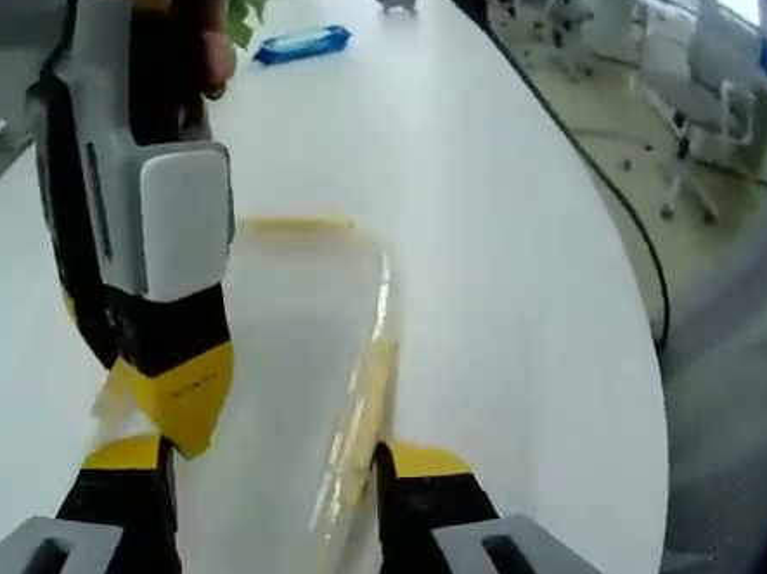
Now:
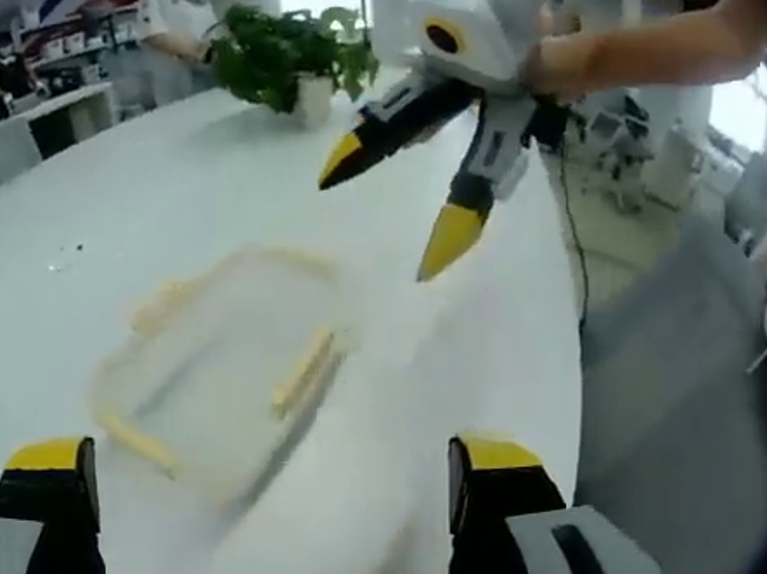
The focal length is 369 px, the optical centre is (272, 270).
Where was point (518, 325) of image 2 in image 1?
[577, 386]
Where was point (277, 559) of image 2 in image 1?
out of view
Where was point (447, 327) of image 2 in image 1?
[466, 441]
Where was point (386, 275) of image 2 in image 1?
[344, 355]
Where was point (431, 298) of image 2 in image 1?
[430, 383]
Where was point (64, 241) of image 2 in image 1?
out of view
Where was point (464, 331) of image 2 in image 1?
[496, 437]
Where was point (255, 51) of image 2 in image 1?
hidden
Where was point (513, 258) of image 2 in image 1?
[538, 240]
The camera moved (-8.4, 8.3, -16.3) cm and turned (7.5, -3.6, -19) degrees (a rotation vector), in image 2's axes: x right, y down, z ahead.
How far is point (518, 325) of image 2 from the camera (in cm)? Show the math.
Same point in image 1: (577, 386)
Lens distortion: too large to triangulate
Depth ≈ 28.4 cm
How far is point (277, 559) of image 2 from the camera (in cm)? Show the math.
Same point in image 1: out of view, so can't triangulate
Depth ≈ 16.6 cm
